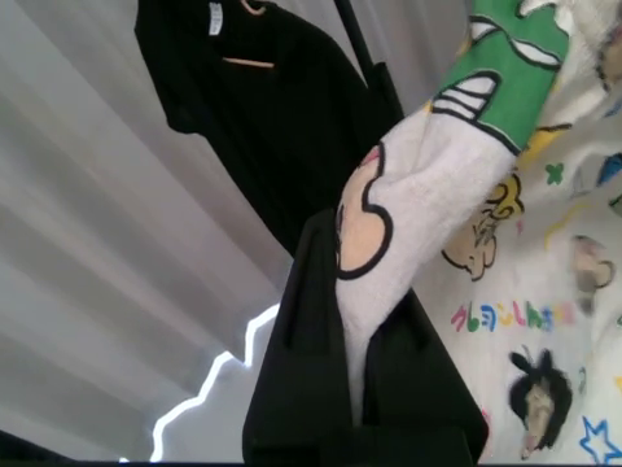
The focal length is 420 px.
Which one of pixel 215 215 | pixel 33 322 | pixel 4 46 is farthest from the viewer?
pixel 215 215

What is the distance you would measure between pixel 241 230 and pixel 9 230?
0.578 m

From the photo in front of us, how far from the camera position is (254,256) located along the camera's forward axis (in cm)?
128.2

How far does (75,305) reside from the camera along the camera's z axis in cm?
95.7

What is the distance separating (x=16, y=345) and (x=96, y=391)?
0.845 ft

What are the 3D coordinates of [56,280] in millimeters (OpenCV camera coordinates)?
(-562, 104, 906)

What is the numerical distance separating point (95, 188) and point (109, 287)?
251 mm

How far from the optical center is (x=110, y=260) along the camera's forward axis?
0.976 m

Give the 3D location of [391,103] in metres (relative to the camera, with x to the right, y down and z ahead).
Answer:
(0.135, -0.219, 0.708)

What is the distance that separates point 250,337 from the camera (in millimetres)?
1305

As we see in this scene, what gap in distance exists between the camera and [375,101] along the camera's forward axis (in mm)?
675

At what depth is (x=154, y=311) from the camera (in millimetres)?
1111

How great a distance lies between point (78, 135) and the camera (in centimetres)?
83.2

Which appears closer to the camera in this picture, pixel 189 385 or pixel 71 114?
pixel 71 114

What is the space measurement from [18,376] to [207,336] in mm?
478

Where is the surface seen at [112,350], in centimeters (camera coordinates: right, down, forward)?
(-51.2, 30.1, 106.1)

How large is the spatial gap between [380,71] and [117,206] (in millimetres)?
650

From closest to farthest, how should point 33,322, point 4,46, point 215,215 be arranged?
point 4,46 → point 33,322 → point 215,215

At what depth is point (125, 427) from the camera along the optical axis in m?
1.139

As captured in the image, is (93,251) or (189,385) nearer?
(93,251)

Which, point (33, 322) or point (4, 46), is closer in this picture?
point (4, 46)

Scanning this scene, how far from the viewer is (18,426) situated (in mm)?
936

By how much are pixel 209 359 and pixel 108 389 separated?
11.35 inches
